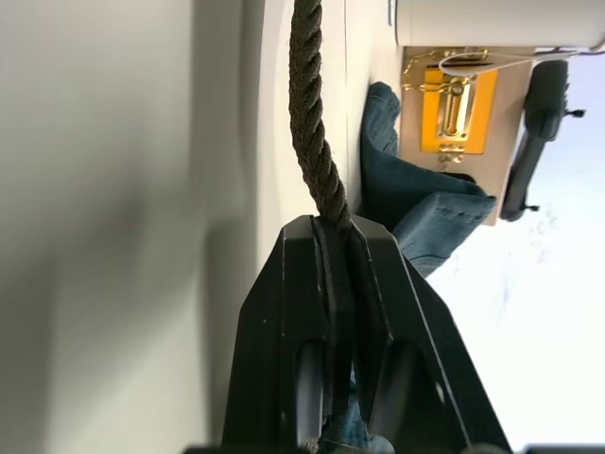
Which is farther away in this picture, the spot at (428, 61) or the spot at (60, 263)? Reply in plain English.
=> Out of the spot at (428, 61) and the spot at (60, 263), the one further from the camera is the spot at (428, 61).
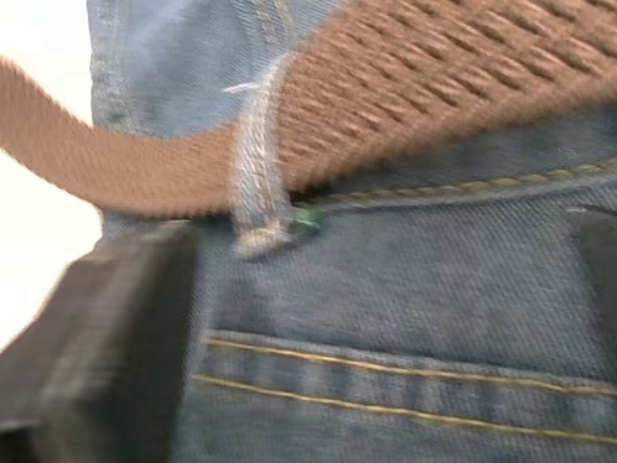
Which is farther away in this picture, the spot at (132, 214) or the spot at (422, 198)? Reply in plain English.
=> Out of the spot at (132, 214) and the spot at (422, 198), the one further from the camera is the spot at (132, 214).
